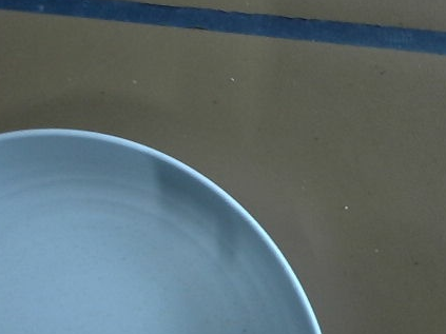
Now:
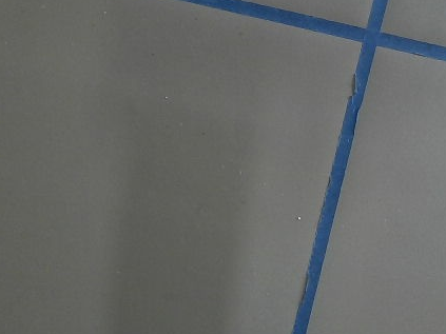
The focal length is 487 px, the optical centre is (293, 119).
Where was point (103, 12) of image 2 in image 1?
[231, 79]
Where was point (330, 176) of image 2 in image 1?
out of view
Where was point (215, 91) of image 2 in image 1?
[429, 188]
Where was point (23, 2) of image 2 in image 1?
[104, 79]
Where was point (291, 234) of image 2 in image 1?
out of view
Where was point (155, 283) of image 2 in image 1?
out of view
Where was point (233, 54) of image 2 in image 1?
out of view
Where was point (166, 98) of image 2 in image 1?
[346, 209]
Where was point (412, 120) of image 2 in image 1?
out of view
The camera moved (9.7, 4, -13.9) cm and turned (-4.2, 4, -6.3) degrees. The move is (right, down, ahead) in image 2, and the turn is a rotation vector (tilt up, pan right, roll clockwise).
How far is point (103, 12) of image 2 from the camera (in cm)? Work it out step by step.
Match in image 1: (231, 79)
Lens distortion: small
Corrected for the turn = (231, 79) rotated by (4.2, -4, 6.3) degrees = (202, 34)
Shift in x = 202 - 103 = 99 px
Pixels from centre = 202 - 293 = -91 px
Depth = (focal length * move right - pixels from centre * move ahead) / shift = (487 * 9.7 - (-91) * (-13.9)) / 99 = (4723.9 - 1264.9) / 99 = 3459 / 99 = 34.9 cm
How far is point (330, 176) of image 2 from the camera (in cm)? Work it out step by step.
Match in image 1: out of view, so can't triangulate
Estimated depth ≈ 35.5 cm
